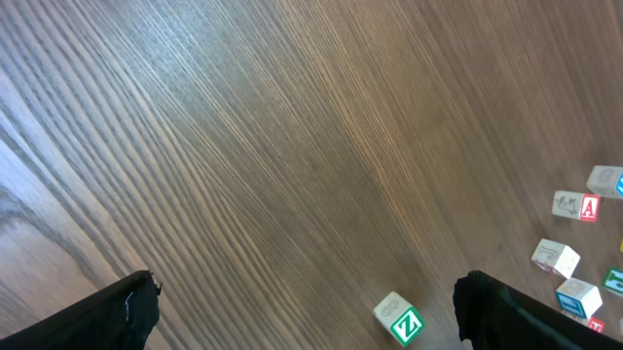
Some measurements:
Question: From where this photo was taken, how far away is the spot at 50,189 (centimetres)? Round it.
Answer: It's roughly 22 centimetres from the lens.

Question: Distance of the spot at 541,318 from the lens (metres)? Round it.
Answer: 0.06 metres from the camera.

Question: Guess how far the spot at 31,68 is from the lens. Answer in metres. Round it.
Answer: 0.21 metres or so.

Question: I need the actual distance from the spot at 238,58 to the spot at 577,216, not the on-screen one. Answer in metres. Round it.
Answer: That's roughly 0.40 metres.

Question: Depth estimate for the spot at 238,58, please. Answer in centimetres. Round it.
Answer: 25 centimetres.

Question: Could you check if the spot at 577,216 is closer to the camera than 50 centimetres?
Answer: yes

